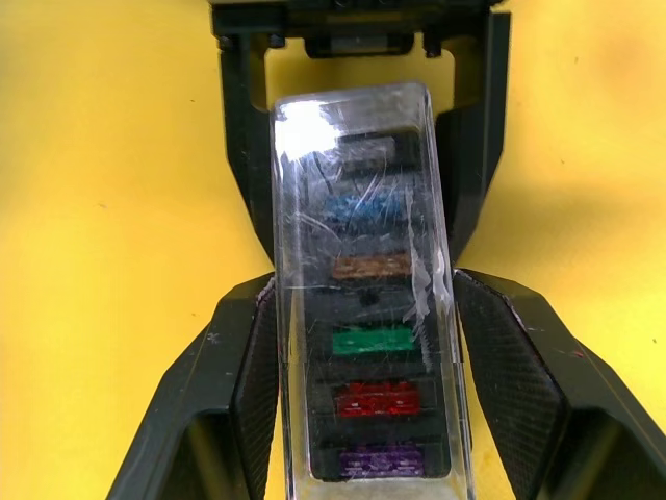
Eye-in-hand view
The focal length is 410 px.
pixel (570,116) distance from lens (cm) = 13.3
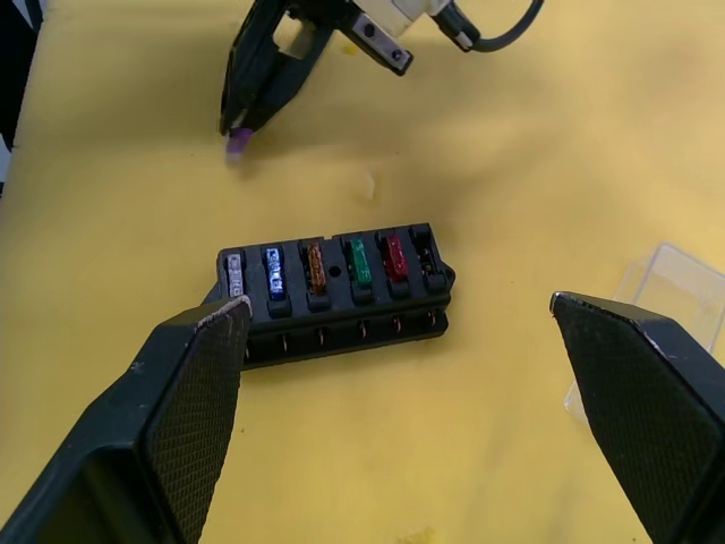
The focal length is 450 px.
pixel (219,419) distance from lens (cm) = 8.0
